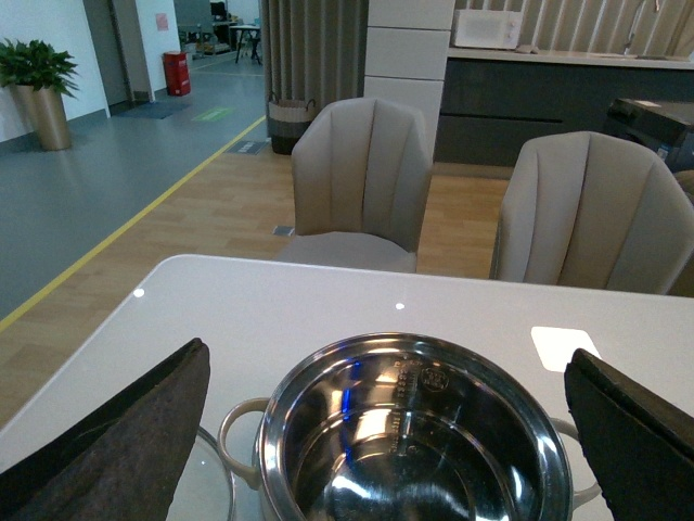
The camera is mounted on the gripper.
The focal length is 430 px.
What depth does the camera see point (345, 475) at? Answer in a sentence.
Seen from the camera, point (345, 475) lies at a depth of 0.415 meters.

Less than 0.8 meters from the camera: is that where the pot @ (412, 434) is? Write 1 for yes and 0 for no.
1

What's the distance between point (516, 345) and the pot @ (412, 434)? Answer in a sentence.
As the crow flies, point (516, 345) to the pot @ (412, 434) is 0.298 meters.

What is the distance between the camera and point (630, 491)? Answer in a sentence.
Seen from the camera, point (630, 491) lies at a depth of 0.081 meters.

Depth to point (357, 136), please. Answer in a sentence.
Relative to the camera, point (357, 136) sits at a depth of 1.456 meters.

Depth to point (398, 375), please. Answer in a sentence.
In camera coordinates, point (398, 375) has a depth of 0.428 meters.

Which is the more distant of point (629, 441) and point (325, 385)? Answer in a sentence.
Comparing point (325, 385) and point (629, 441), the more distant object is point (325, 385).

